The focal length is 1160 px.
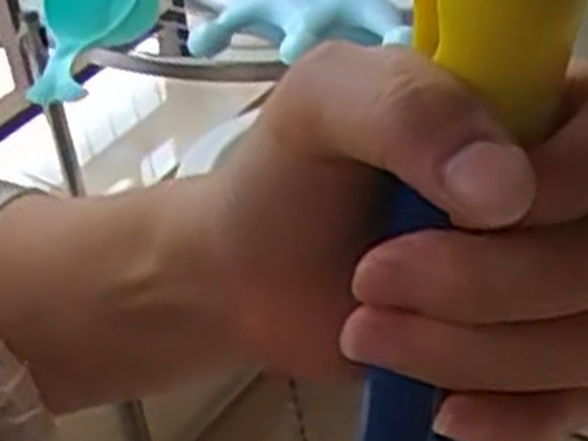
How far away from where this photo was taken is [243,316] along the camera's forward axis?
0.279 metres

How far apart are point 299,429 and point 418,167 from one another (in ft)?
4.633

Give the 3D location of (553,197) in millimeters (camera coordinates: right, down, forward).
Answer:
(49, -4, 218)

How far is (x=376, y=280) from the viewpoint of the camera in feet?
0.735

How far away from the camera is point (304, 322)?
0.268 metres

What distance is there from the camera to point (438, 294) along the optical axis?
0.224 m

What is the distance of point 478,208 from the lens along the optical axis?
8.06 inches

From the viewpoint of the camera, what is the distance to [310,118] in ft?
0.747

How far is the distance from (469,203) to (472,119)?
1.5 centimetres

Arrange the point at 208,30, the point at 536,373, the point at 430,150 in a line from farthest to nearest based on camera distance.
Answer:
1. the point at 208,30
2. the point at 536,373
3. the point at 430,150

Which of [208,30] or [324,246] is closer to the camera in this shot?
[324,246]

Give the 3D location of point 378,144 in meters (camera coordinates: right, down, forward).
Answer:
(0.015, -0.014, 0.214)

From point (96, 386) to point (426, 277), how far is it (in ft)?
0.531

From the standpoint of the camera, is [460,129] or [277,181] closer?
[460,129]

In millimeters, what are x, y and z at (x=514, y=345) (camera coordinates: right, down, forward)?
(43, 25, 225)

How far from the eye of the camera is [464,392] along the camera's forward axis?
0.230 meters

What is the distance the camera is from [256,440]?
1.618m

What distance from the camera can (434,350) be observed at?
22.9 centimetres

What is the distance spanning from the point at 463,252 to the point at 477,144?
28 millimetres

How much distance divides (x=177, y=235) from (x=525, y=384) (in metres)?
0.100

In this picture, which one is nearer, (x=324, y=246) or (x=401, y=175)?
(x=401, y=175)

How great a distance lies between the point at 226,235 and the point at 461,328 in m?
0.067

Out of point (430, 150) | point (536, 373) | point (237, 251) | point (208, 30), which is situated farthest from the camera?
point (208, 30)
